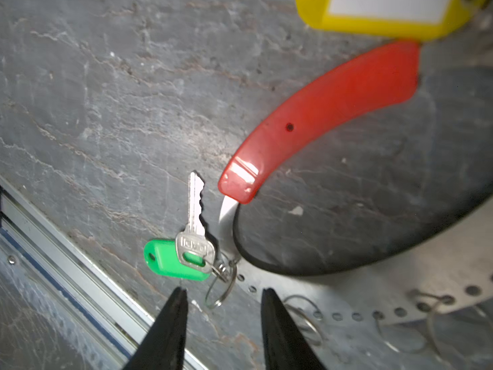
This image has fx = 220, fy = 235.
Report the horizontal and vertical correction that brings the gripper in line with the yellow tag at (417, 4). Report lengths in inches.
right by 2.2 inches and up by 3.9 inches

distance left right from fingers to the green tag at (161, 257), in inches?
left by 1.4 inches

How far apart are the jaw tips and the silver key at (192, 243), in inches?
1.4 inches

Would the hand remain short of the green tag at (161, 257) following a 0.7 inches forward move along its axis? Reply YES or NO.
YES

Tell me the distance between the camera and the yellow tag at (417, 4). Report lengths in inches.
2.5 inches

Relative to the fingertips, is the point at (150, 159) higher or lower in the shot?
higher

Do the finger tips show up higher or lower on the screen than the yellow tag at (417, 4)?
lower

